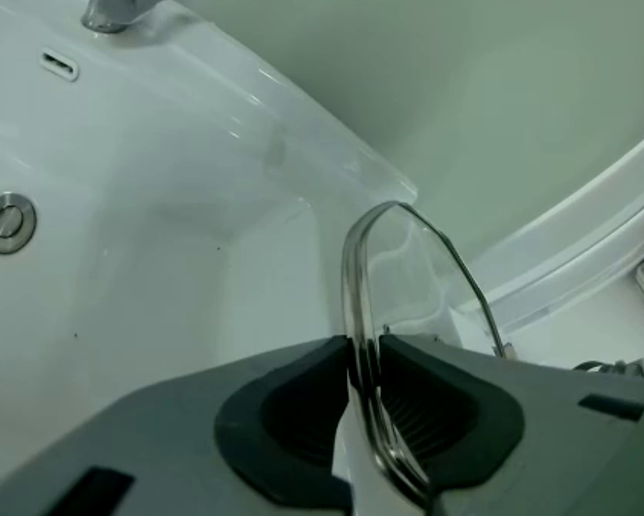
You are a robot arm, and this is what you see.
the surface at [471, 259] z-depth:
101.4 cm
viewer distance to the surface at [227, 302]:
24.9 cm
depth at the surface at [149, 229]:
22.5 cm
closer one (the surface at [519, 315], the surface at [512, 95]):
the surface at [512, 95]
the surface at [498, 312] depth (from camera):
161.4 cm
the surface at [195, 229] z distance from camera:
25.5 cm
est. distance the surface at [195, 229] to the surface at [471, 259]:
117.3 cm
